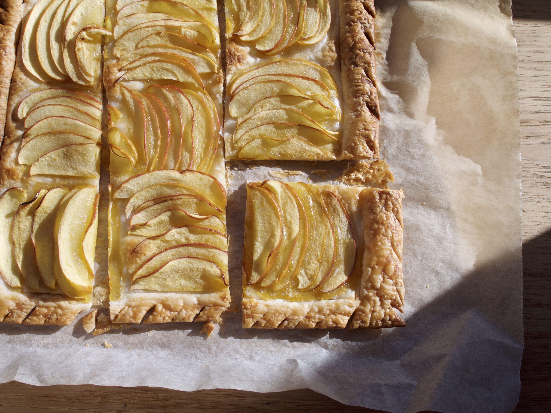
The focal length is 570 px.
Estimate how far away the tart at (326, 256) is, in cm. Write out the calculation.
Endpoints: (243, 253), (401, 253)
Real size ≈ 10.7 cm
Size in the image = 401 − 243 = 158 px
Distance from the camera = focal length × real size / size in the image = 570 × 10.7 / 158 = 38.6 cm
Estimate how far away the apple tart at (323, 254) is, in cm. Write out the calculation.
Endpoints: (243, 254), (402, 254)
Real size ≈ 10.7 cm
Size in the image = 402 − 243 = 159 px
Distance from the camera = focal length × real size / size in the image = 570 × 10.7 / 159 = 38.4 cm
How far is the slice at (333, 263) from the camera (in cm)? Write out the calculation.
Endpoints: (243, 255), (402, 254)
Real size ≈ 10.7 cm
Size in the image = √((402 − 243)² + (255 − 254)²) = 159 px
Distance from the camera = focal length × real size / size in the image = 570 × 10.7 / 159 = 38.4 cm
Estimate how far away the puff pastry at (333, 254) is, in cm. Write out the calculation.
Endpoints: (243, 253), (402, 253)
Real size ≈ 10.7 cm
Size in the image = 402 − 243 = 159 px
Distance from the camera = focal length × real size / size in the image = 570 × 10.7 / 159 = 38.4 cm
